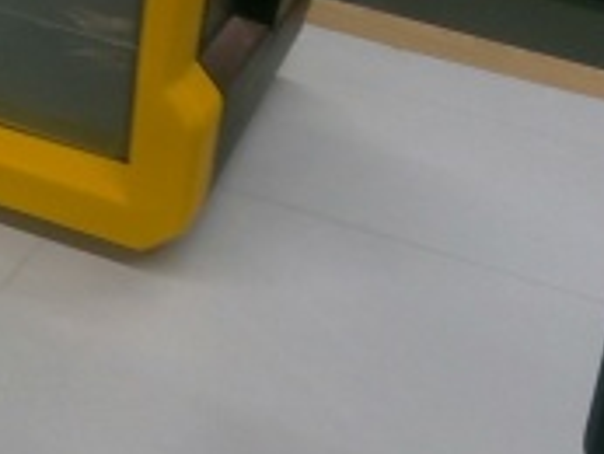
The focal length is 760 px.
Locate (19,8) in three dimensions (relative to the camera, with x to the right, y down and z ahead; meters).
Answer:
(-0.068, -0.053, 0.179)

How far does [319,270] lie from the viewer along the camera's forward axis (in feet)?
0.725

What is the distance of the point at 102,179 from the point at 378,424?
0.298 feet

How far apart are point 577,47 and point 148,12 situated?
1380mm

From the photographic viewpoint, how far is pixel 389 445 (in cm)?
17.8

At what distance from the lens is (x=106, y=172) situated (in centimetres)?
19.3

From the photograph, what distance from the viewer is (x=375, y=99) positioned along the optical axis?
0.314 metres

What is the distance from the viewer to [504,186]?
0.920 ft

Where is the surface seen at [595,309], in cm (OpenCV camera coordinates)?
(8.2, 2.4, 23.6)

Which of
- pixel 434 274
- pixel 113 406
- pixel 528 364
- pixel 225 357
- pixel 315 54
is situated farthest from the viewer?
pixel 315 54

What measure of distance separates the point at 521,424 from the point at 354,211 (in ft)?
0.279

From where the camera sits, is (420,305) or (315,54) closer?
(420,305)

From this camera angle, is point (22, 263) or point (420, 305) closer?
point (22, 263)

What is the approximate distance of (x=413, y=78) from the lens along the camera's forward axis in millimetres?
337

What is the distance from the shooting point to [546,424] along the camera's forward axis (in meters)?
0.195

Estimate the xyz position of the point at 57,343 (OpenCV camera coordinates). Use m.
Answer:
(-0.059, 0.028, 0.176)

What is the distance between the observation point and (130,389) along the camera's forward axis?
171 mm

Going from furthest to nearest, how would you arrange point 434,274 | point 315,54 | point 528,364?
point 315,54 > point 434,274 > point 528,364

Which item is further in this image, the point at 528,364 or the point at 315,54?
the point at 315,54

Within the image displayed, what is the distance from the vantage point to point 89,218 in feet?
0.629

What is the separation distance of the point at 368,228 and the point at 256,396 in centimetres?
8.1

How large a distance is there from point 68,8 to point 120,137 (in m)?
0.034

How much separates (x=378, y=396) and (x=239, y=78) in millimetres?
87
